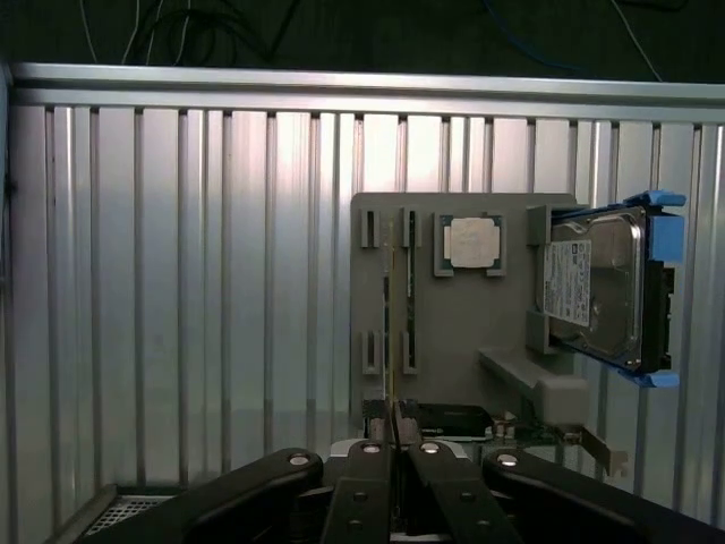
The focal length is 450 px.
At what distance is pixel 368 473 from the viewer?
0.094m

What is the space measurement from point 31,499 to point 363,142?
0.452 metres

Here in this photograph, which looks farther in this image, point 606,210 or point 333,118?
point 333,118

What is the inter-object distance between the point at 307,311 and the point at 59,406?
24.7 cm

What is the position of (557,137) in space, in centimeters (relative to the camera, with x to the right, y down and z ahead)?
(18.2, -13.0, 41.1)

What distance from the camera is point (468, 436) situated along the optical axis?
338 millimetres

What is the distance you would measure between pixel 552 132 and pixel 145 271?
1.300ft

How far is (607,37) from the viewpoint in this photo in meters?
1.246

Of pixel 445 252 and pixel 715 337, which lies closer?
pixel 445 252

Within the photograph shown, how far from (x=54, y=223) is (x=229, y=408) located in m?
0.232

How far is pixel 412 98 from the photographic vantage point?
0.407 meters

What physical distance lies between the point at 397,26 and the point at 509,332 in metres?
1.084

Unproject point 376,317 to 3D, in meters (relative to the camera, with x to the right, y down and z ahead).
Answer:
(0.014, 0.036, 0.404)

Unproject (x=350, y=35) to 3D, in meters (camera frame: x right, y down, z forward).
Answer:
(-0.029, -0.657, 1.203)

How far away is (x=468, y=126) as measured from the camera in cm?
41.0

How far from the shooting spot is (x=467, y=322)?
1.337ft

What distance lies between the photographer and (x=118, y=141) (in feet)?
1.316

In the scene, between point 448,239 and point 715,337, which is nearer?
point 448,239

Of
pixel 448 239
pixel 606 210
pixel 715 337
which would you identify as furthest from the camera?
pixel 715 337

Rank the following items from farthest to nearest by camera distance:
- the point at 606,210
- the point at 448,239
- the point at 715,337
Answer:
the point at 715,337, the point at 448,239, the point at 606,210

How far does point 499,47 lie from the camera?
122.5 cm

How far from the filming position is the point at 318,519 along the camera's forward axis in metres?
0.097

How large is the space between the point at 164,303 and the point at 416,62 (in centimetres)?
106.4
